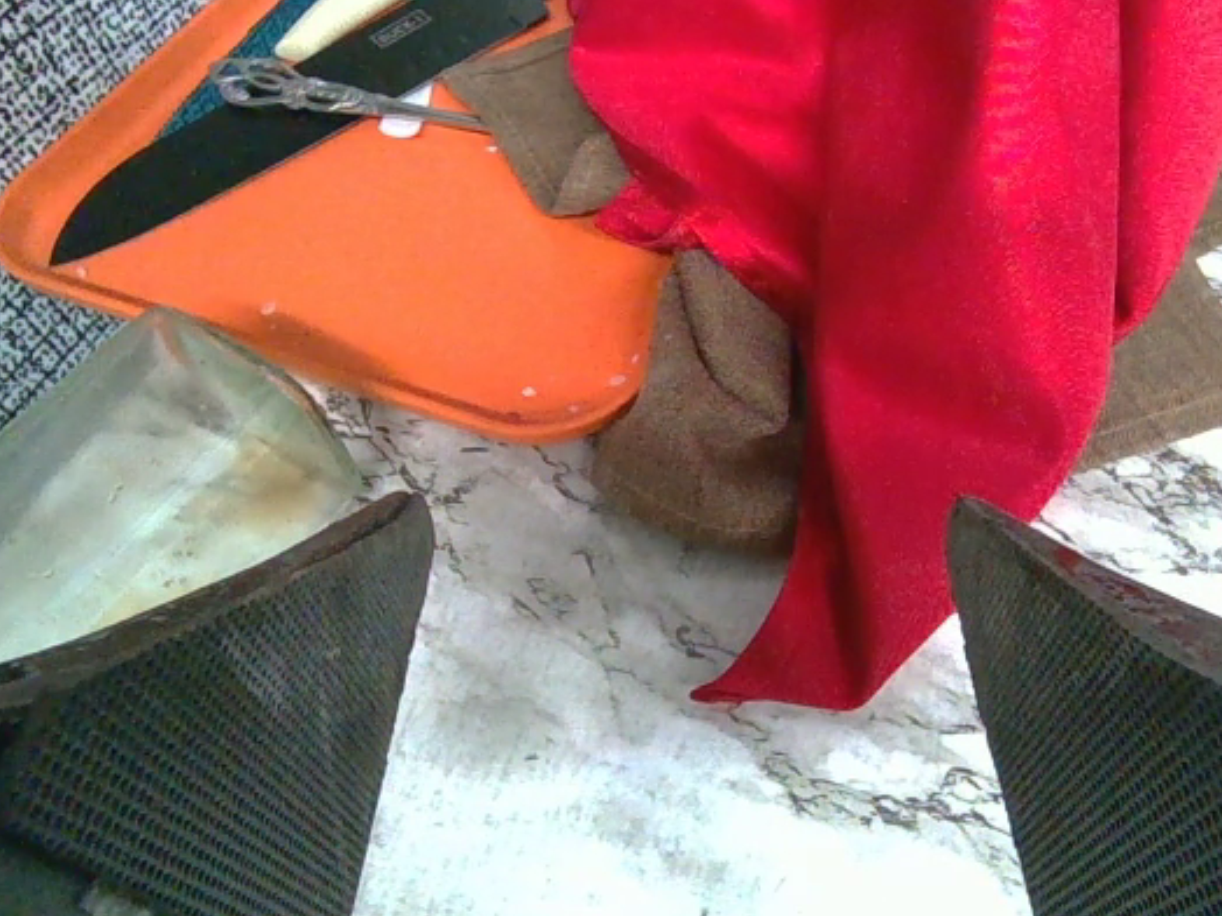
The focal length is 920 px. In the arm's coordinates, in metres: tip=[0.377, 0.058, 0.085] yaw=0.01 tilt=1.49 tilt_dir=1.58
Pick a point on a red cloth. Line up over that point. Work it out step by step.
Red cloth: pixel (924, 80)
Going straight down, the gripper lands at: (661, 677)
Offset right in the picture ≈ 0.054 m
Offset up in the picture ≈ 0.091 m
Picture right, in the arm's axes = (cos(yaw), sin(yaw)) = (cos(0.01), sin(0.01)) = (1.000, 0.010)
Picture up, in the arm's axes = (-sin(yaw), cos(yaw)) = (-0.010, 1.000)
Move = offset right × picture right + offset up × picture up = 0.054 × (1.000, 0.010) + 0.091 × (-0.010, 1.000) = (0.053, 0.092) m
Target = tip + move = (0.377, 0.058) + (0.053, 0.092) = (0.430, 0.150) m
Length of the move = √(0.053² + 0.092²) = 0.106 m
Lined up already (within 0.02 m)? 0.106 ≥ 0.02, so no
